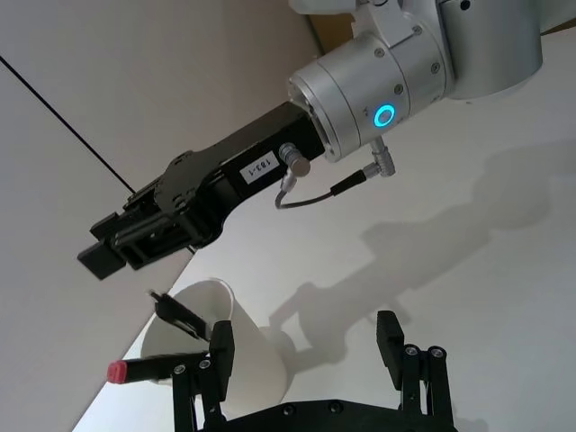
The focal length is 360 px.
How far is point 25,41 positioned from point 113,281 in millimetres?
291

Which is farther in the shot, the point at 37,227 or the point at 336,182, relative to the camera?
the point at 336,182

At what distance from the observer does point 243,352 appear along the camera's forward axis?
0.268 metres

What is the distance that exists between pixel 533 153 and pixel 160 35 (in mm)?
505

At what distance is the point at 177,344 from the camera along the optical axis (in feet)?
0.989

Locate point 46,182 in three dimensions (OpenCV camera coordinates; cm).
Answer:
(-27.5, -3.3, 39.8)

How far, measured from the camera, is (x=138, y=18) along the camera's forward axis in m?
0.480

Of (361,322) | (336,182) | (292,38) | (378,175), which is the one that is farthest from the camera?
(292,38)

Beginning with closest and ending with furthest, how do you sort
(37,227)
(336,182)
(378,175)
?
(37,227) < (378,175) < (336,182)

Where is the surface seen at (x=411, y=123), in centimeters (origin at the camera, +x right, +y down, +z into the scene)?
(18.5, -13.2, 53.5)

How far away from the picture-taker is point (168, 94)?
0.520 meters

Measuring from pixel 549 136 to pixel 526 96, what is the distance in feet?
0.309

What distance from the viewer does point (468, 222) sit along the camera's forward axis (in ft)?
1.178

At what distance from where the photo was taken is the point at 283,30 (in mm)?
720

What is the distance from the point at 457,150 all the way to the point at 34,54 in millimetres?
507

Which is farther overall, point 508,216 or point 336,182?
point 336,182

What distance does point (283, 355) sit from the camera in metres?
0.343

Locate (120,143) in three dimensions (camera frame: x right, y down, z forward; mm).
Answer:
(-223, -89, 465)

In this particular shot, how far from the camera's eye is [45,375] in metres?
0.394

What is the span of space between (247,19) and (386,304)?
0.560m

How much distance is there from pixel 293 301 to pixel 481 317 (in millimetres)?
182

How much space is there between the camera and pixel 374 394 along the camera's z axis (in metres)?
0.282

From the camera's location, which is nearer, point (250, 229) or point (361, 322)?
point (361, 322)
